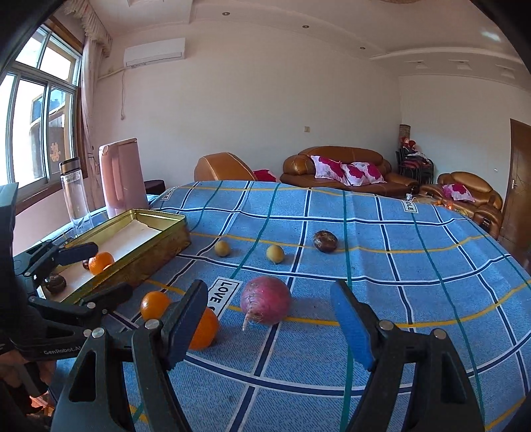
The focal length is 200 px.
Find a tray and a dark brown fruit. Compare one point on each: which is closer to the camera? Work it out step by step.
Tray: at (148, 257), depth ≈ 26.4 cm
Dark brown fruit: at (325, 240), depth ≈ 31.7 cm
Comparison: 26.4 < 31.7
Answer: tray
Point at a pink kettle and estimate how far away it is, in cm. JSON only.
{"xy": [122, 182], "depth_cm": 42.6}
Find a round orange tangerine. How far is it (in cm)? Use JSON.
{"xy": [102, 260], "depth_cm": 23.4}
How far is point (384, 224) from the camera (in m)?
0.354
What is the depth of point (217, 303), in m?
0.225
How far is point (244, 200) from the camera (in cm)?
46.9
